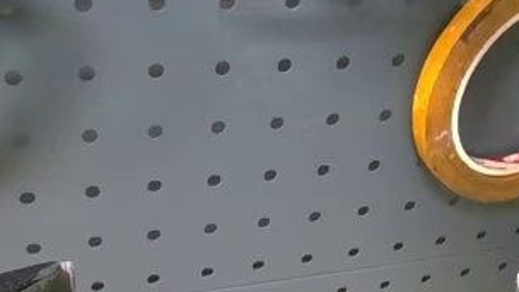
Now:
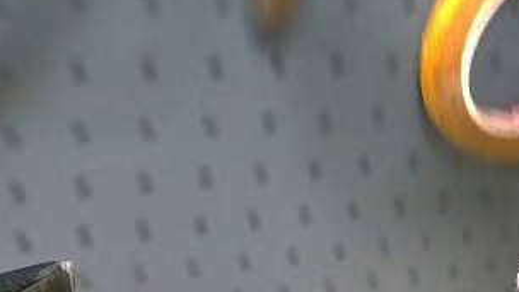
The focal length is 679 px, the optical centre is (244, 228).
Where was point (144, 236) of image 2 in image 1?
[152, 283]
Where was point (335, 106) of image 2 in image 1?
[332, 158]
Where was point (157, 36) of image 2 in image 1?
[162, 101]
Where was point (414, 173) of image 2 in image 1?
[410, 216]
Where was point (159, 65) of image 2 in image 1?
[165, 127]
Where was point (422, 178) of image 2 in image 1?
[419, 220]
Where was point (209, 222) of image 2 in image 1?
[214, 269]
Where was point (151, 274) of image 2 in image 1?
out of view
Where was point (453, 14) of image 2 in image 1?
[439, 67]
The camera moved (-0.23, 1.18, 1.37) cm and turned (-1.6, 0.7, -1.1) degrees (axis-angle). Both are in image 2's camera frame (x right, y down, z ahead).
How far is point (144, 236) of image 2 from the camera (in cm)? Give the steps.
Match in image 1: (152, 283)
Lens distortion: small
Corrected for the turn = (152, 283) rotated by (1.6, -0.7, 1.1) degrees = (143, 262)
Parallax in y = 262 - 236 = 26 px
Pixels from centre = 262 - 228 = 34 px
Depth = (focal length * move down - pixels from centre * move ahead) / parallax = (679 * 1.18 - 34 * 1.37) / 26 = (801.22 - 46.58) / 26 = 754.64 / 26 = 29.0 cm
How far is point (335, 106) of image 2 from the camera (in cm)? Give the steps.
Match in image 1: (332, 158)
Lens distortion: small
Corrected for the turn = (332, 158) rotated by (1.6, -0.7, 1.1) degrees = (325, 141)
Parallax in y = 141 - 106 = 35 px
Pixels from centre = 141 - 228 = -87 px
Depth = (focal length * move down - pixels from centre * move ahead) / parallax = (679 * 1.18 - (-87) * 1.37) / 35 = (801.22 - (-119.19)) / 35 = 920.41 / 35 = 26.3 cm
